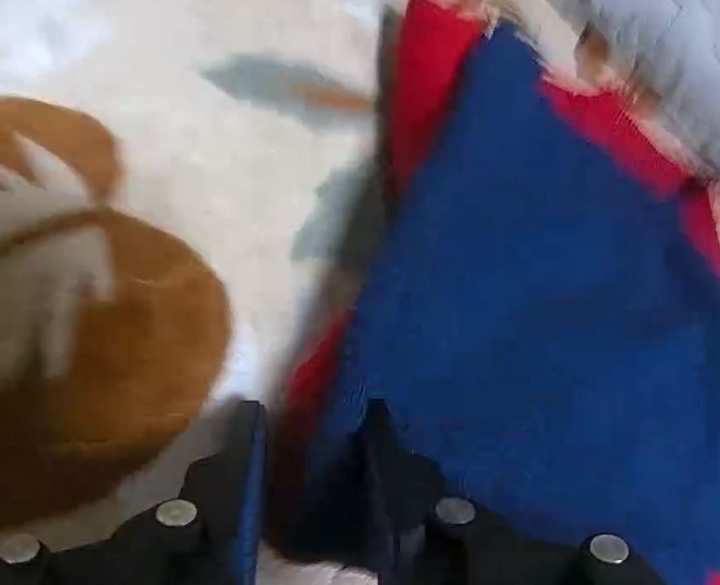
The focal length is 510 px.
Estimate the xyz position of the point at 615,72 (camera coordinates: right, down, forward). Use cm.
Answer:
(23.0, -19.0, 38.2)

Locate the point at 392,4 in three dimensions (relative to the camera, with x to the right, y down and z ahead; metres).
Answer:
(0.020, -0.150, 0.238)

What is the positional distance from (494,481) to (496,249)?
7.3cm

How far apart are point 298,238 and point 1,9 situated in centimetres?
12.5

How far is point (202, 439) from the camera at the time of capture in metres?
0.11

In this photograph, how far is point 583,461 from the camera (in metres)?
0.15

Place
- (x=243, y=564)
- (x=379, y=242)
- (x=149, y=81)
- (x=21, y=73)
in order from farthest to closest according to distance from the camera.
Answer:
(x=379, y=242) > (x=149, y=81) > (x=21, y=73) > (x=243, y=564)

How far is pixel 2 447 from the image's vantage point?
0.266ft

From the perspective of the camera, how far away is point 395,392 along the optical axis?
13.0cm

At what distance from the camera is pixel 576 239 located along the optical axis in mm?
192

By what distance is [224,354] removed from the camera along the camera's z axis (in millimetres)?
120

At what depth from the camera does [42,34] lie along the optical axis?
12.1cm

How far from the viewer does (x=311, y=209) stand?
0.15 metres

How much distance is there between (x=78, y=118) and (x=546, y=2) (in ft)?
1.27

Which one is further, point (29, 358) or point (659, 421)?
point (659, 421)

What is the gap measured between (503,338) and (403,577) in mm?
97

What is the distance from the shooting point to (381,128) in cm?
18.9

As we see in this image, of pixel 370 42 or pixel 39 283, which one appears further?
pixel 370 42

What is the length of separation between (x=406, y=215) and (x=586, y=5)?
0.33 m

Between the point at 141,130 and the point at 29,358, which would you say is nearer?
the point at 29,358

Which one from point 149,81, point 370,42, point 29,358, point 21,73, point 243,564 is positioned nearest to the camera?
point 243,564

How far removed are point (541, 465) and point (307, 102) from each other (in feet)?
0.47

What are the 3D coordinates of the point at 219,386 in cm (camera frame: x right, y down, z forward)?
(-3.3, 2.2, 11.6)
